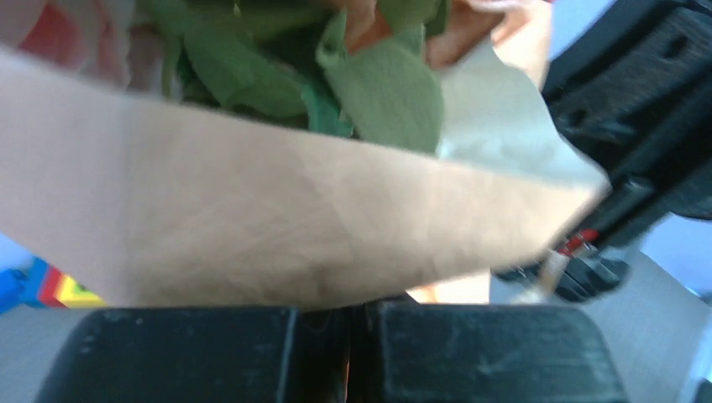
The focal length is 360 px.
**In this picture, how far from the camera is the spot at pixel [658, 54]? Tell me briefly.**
11.8 centimetres.

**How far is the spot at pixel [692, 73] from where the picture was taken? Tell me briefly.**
Roughly 11.0 centimetres from the viewpoint.

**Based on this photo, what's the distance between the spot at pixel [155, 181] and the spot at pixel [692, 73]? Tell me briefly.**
Around 15.1 centimetres, point to point.

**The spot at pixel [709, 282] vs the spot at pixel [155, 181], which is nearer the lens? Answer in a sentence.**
The spot at pixel [155, 181] is nearer the lens.

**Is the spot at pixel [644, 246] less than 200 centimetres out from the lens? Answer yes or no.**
Yes.

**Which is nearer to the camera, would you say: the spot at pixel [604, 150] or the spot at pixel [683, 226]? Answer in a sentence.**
I'd say the spot at pixel [604, 150].

